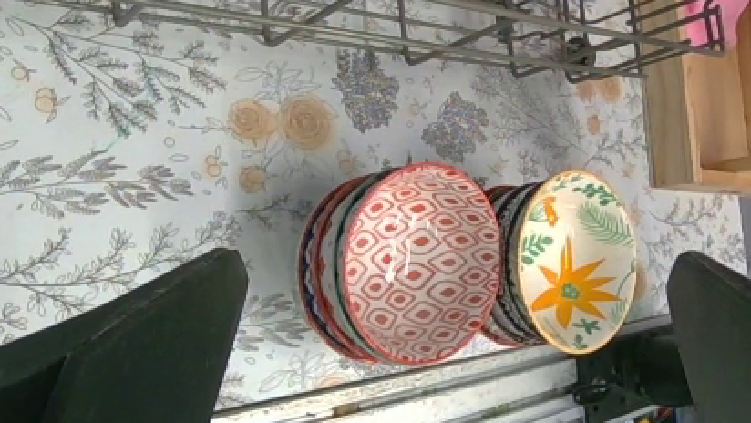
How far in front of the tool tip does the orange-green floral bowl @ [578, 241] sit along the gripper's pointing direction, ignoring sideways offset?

21.8 cm.

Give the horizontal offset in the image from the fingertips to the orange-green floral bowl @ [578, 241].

8.6 cm right.

